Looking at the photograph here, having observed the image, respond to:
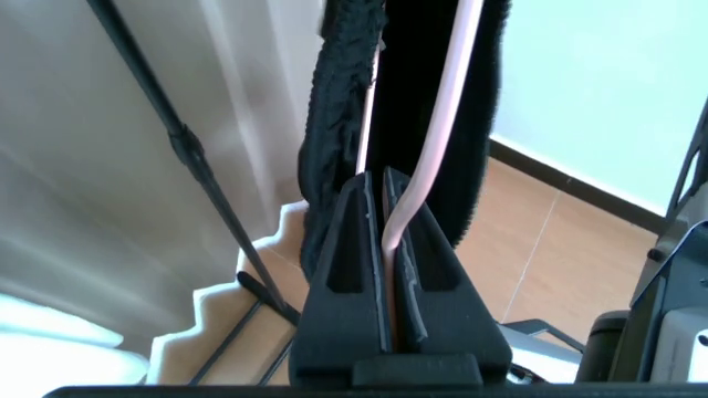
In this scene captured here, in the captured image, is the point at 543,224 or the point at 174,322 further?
the point at 543,224

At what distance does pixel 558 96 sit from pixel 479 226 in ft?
1.793

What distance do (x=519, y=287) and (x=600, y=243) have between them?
1.317ft

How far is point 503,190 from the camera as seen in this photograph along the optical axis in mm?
1522

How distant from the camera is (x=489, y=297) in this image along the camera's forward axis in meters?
1.251

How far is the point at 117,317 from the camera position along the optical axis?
84.2cm

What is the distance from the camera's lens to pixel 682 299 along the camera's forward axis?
307 millimetres

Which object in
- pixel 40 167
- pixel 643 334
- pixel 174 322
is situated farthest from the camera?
pixel 174 322

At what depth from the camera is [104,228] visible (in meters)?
0.709

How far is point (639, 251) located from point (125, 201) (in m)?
1.690

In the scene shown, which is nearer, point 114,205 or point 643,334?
point 643,334

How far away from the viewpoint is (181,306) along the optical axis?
107.6 cm

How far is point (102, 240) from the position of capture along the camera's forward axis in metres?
0.713

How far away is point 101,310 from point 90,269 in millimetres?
132

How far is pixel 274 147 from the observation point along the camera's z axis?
1.038 m

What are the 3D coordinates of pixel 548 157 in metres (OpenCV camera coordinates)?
(0.829, -0.179, 1.485)

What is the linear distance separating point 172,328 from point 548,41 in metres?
1.486

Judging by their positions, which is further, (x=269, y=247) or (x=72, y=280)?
(x=269, y=247)

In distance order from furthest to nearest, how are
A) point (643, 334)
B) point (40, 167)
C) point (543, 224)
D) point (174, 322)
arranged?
point (543, 224) > point (174, 322) > point (40, 167) > point (643, 334)

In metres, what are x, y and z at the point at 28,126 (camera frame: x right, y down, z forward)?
(-0.460, -0.106, 0.510)

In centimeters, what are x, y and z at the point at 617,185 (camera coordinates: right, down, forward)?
(105.6, -6.0, 139.3)

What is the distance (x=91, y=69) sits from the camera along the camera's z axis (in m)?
0.531

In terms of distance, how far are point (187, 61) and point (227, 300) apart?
0.825 meters
